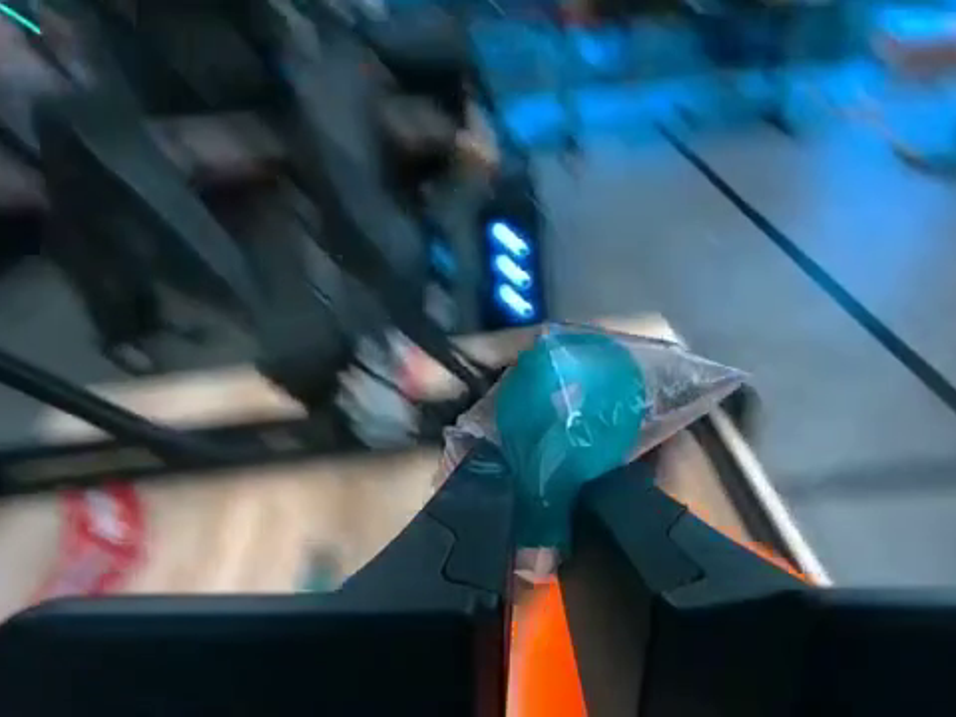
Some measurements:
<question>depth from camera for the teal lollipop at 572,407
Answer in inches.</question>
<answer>It's 3.5 in away.</answer>
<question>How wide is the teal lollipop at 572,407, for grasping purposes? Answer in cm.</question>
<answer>My estimate is 1.9 cm.</answer>
